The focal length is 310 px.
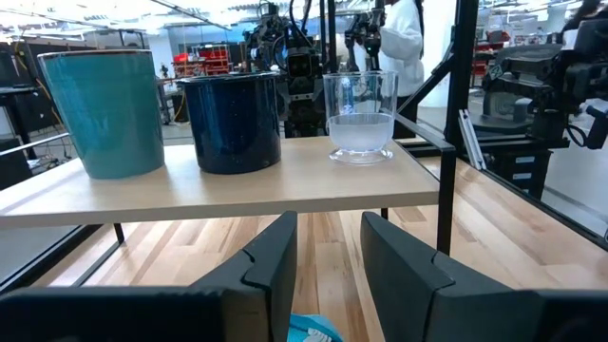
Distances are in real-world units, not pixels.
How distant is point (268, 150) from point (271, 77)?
0.069 meters

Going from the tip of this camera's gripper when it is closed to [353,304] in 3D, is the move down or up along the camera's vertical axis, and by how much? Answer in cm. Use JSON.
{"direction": "down", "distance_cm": 12.0}

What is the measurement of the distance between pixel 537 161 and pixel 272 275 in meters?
0.928

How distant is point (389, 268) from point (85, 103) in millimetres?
293

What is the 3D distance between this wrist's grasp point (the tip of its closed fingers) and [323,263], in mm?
303

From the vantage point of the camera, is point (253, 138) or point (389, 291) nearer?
point (389, 291)

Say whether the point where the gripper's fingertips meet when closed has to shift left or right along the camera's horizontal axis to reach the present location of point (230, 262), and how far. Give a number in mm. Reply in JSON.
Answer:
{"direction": "left", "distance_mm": 27}

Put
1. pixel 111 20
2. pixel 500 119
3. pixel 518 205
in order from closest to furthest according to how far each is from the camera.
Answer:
1. pixel 518 205
2. pixel 500 119
3. pixel 111 20

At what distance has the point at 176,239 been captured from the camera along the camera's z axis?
0.469m

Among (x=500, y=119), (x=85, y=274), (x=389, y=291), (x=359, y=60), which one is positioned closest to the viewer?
(x=389, y=291)

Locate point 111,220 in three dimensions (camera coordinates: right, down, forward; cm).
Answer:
(-15.1, 3.7, 23.7)

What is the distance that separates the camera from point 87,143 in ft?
0.922

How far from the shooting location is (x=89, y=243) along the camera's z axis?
468 millimetres

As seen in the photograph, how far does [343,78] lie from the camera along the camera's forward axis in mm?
278

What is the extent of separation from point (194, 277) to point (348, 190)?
0.824ft

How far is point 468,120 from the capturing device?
0.721m

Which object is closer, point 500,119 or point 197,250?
point 197,250

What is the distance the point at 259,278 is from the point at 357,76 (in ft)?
0.798

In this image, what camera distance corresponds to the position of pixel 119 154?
289 mm

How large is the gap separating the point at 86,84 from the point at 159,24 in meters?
4.556

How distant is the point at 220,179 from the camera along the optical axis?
11.20 inches

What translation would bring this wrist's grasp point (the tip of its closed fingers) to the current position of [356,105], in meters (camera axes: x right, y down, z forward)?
(0.036, -0.081, 0.172)

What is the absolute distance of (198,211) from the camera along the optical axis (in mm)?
237

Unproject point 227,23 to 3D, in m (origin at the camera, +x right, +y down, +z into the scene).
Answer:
(-1.021, -1.957, 3.982)

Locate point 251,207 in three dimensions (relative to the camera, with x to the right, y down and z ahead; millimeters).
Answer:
(-42, 26, 235)

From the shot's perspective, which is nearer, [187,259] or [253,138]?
[253,138]

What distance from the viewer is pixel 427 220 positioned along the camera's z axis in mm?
480
